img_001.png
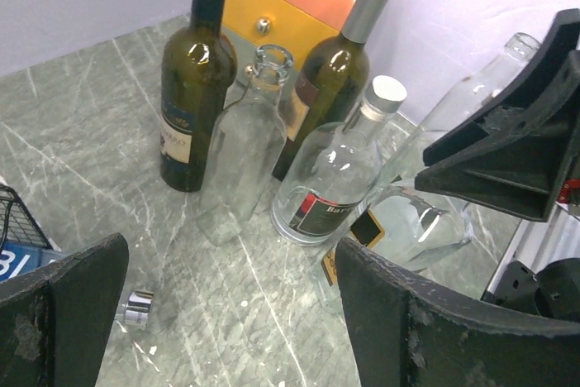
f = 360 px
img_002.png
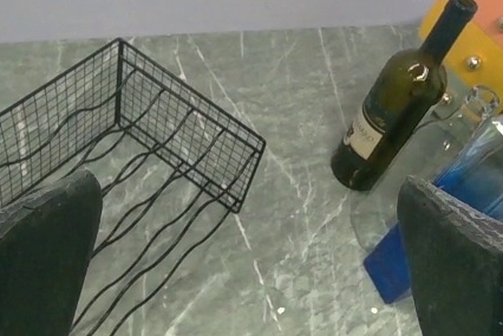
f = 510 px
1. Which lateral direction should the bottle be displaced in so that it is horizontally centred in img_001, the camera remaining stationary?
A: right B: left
A
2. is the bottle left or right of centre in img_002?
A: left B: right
B
